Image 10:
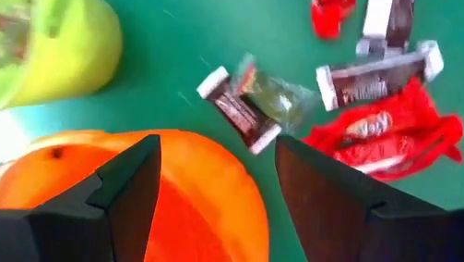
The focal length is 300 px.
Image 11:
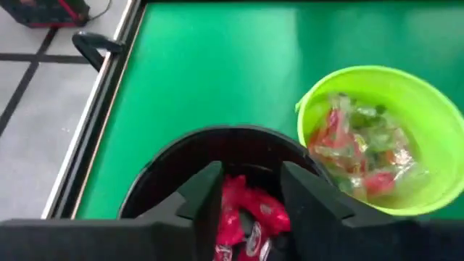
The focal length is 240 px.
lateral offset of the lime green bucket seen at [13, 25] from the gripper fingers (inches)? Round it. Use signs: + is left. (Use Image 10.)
7
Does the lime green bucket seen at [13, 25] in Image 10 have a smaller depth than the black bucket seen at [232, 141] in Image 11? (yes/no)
no
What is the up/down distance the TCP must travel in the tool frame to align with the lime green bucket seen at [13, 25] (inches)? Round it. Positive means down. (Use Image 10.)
-1
